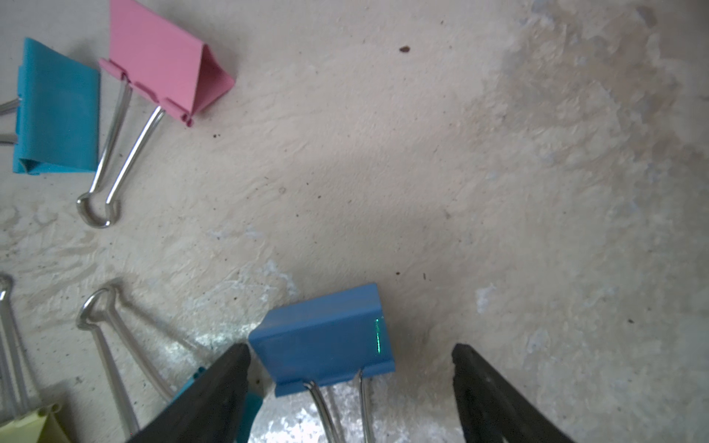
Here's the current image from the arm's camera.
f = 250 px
<question>Would a 4.7 in forward shift leave the gripper's fingertips short of the pink clip near (x=166, y=62)? Answer in JSON.</question>
<answer>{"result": false}</answer>
<question>To sit in the horizontal centre of the image, should the pink clip near (x=166, y=62) move right or left? Answer in JSON.</question>
<answer>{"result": "right"}</answer>
<question>In image coordinates, is the teal metal binder clip near (x=55, y=142) located right or left of the pink clip near (x=166, y=62)? Answer in JSON.</question>
<answer>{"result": "left"}</answer>
<question>Would a 4.2 in advance along the gripper axis move the fingertips beyond the level of the teal metal binder clip near (x=55, y=142)? Answer in JSON.</question>
<answer>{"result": true}</answer>
<question>Hey, in this wrist-cam shot, is the pink clip near (x=166, y=62) down or up from the teal metal binder clip near (x=55, y=142)? Answer in JSON.</question>
<answer>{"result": "up"}</answer>
